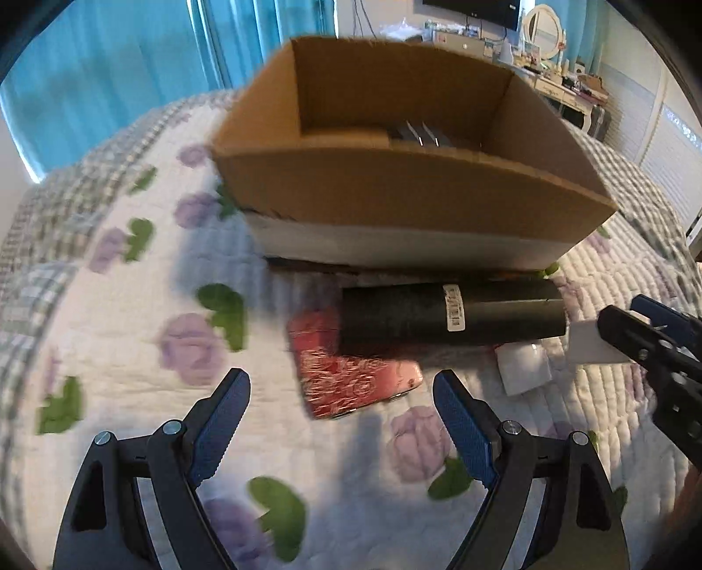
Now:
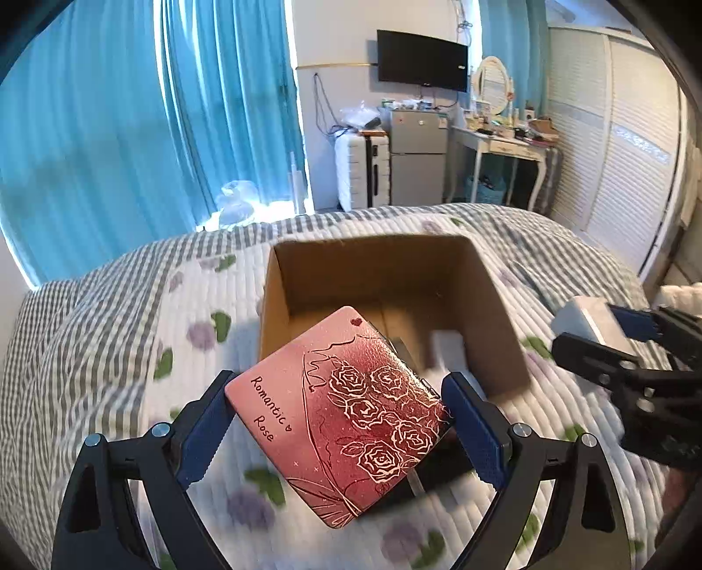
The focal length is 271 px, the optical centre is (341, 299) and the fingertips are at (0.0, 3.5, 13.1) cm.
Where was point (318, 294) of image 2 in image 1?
[342, 112]
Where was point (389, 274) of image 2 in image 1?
[427, 96]
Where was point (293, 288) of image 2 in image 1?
[311, 95]
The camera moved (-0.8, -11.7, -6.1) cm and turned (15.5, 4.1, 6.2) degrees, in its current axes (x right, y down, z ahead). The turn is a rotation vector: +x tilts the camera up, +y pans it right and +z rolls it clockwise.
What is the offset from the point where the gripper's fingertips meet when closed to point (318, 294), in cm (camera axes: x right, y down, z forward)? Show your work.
In image 1: (342, 112)
Lens distortion: too large to triangulate
Depth by eye: about 32.2 cm
Right of the camera = (x - centre x) * depth / focal length = (318 - 341) * 32.2 / 271 = -2.7 cm
Down from the camera = (y - centre y) * depth / focal length = (294 - 299) * 32.2 / 271 = -0.6 cm
Offset = (right, down, depth) - fingertips = (-2.7, -0.6, 32.2) - (0.0, 3.5, 13.1) = (-2.7, -4.1, 19.1) cm
Is that point where the fingertips would close? no
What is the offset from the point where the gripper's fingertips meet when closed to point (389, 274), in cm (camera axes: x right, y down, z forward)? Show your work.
In image 1: (427, 96)
Lens distortion: too large to triangulate
Depth by eye: about 31.3 cm
Right of the camera = (x - centre x) * depth / focal length = (389 - 341) * 31.3 / 271 = 5.5 cm
Down from the camera = (y - centre y) * depth / focal length = (274 - 299) * 31.3 / 271 = -2.9 cm
Offset = (right, down, depth) - fingertips = (5.5, -2.9, 31.3) - (0.0, 3.5, 13.1) = (5.5, -6.4, 18.2) cm
Is that point where the fingertips would close? no
